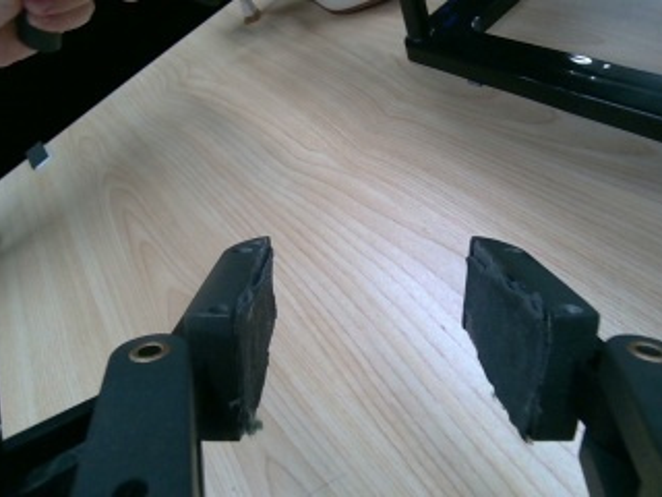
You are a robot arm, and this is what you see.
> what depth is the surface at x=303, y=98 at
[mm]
344
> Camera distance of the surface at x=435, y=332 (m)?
0.198
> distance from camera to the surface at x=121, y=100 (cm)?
47.6
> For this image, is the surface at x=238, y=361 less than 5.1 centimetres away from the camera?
no
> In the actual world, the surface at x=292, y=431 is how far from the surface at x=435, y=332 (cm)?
7.6
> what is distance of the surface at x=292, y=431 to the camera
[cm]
19.7
